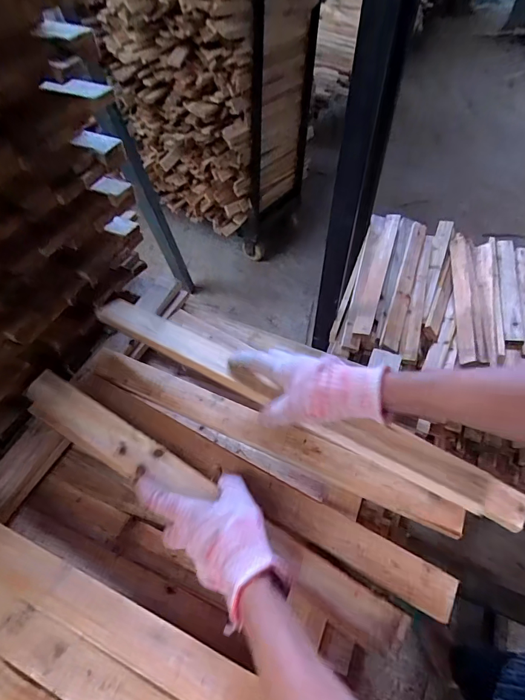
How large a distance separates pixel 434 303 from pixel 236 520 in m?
0.855

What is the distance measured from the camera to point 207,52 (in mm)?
1266

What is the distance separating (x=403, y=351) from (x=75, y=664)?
2.628 ft

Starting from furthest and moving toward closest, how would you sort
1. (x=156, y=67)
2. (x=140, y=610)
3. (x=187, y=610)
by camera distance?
(x=156, y=67), (x=187, y=610), (x=140, y=610)

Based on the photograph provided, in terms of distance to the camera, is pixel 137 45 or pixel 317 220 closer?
pixel 137 45

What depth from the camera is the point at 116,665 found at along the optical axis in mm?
365

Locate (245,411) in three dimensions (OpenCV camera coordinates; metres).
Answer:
(-0.022, 0.079, 0.528)

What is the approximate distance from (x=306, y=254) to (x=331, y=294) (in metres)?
0.842

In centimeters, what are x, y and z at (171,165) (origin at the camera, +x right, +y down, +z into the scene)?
(-35.1, -71.3, 160.1)

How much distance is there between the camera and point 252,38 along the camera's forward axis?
1.258 meters

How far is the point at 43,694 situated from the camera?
35.1 cm

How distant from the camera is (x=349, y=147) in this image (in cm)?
77.6

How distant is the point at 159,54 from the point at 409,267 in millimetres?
1041

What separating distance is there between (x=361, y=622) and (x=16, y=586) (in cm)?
33.2

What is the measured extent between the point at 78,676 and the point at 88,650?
18mm

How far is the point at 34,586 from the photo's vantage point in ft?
1.317

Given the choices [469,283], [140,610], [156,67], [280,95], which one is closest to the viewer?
[140,610]

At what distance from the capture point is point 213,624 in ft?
1.418

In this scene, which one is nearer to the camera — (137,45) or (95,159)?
(95,159)

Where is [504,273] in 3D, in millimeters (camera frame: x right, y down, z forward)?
(629, -199, 1081)

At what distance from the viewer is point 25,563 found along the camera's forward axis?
41.5cm

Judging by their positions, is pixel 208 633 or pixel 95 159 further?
pixel 95 159

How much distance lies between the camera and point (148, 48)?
1.309m
